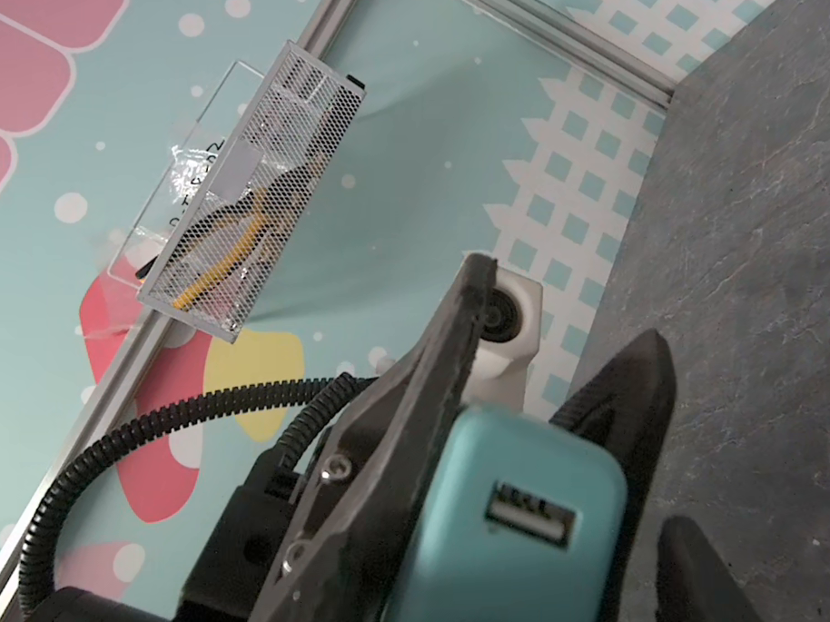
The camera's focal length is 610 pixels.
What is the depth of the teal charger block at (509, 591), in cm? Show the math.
True span ≈ 2.6 cm
Opposite edges: (403, 563), (596, 614)
Span in the image = sqrt((596 - 403)^2 + (614 - 563)^2) = 200 px
Distance = focal length * true span / span in the image = 610 * 2.6 / 200 = 7.9 cm
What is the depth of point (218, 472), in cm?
62.5
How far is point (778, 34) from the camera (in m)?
0.535
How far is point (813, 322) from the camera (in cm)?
33.5
